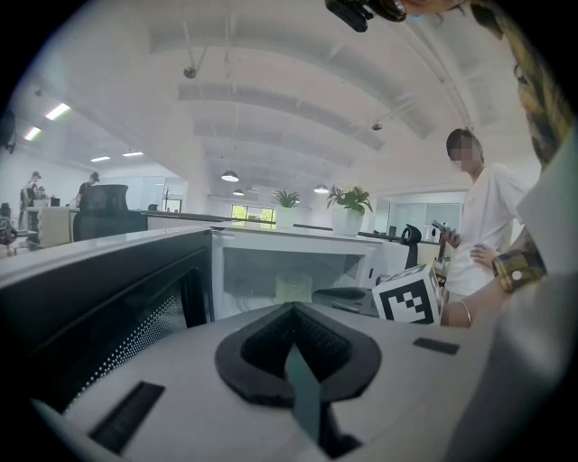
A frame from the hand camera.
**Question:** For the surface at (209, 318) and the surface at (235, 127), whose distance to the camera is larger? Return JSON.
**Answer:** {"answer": "surface at (235, 127)"}

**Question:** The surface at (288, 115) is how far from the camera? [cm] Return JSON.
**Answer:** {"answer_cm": 260}

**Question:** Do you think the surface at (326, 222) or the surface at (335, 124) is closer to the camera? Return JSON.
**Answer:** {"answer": "surface at (335, 124)"}

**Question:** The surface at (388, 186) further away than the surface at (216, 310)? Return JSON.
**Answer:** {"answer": true}

